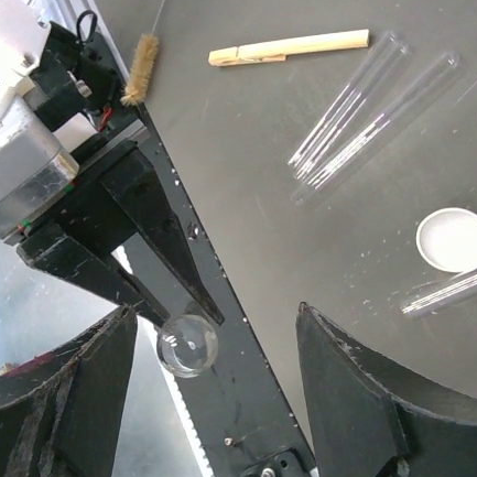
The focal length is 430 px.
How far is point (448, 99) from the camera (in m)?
0.353
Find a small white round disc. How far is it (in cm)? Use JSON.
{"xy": [453, 237], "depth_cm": 32.8}
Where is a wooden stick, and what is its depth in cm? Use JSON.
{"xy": [264, 52], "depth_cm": 44.5}
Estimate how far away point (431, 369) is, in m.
0.345
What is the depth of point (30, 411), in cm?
6.8
